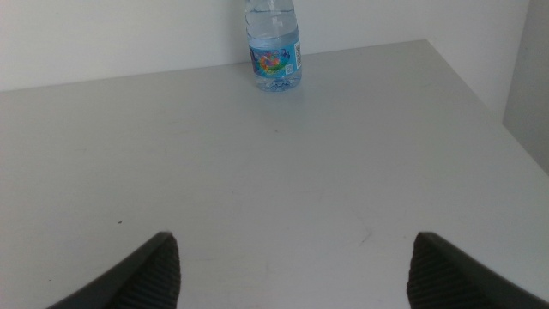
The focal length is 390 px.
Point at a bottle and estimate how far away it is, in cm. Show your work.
Position in the image: (271, 21)
Opposite edges: (249, 47), (299, 41)
Size in the image = √((299 − 249)² + (47 − 41)²) = 50 px
Physical size ≈ 6.3 cm
Distance from the camera = focal length × physical size ÷ size in the image = 390 × 6.3 ÷ 50 = 49.1 cm
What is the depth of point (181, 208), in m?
0.353
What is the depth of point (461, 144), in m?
0.380
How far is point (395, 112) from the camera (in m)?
0.441
